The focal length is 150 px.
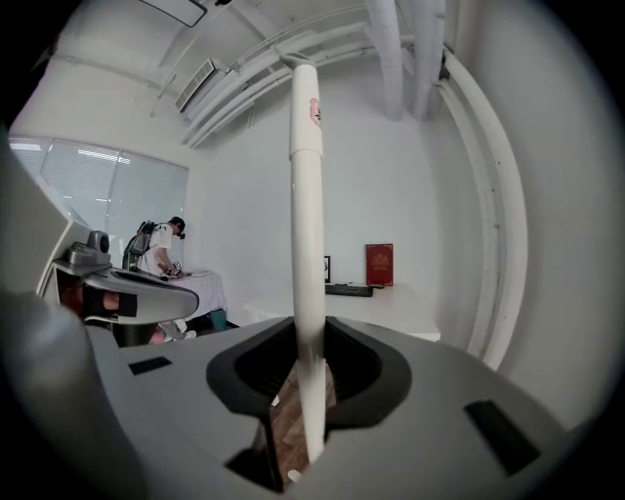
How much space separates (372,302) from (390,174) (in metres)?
0.833

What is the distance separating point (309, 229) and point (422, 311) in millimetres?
635

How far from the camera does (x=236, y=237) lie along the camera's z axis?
153.0cm

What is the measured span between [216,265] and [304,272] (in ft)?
6.860

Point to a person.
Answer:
(161, 250)

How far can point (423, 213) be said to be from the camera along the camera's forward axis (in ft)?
2.666

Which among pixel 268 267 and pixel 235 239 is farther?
pixel 235 239

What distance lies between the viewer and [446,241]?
751mm

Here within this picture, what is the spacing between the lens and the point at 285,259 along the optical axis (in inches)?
49.26

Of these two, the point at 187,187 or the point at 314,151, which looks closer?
the point at 314,151

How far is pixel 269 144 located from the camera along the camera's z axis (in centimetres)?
134.1

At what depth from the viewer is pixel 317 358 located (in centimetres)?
9.4

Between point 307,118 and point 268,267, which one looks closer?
point 307,118

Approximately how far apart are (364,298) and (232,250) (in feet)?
4.856

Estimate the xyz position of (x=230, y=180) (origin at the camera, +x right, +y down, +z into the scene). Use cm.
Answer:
(-103.2, -82.2, 160.3)

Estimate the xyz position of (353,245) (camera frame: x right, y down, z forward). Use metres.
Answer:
(0.271, -0.005, 1.012)

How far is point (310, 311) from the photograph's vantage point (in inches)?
3.66

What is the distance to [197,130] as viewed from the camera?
1.443m
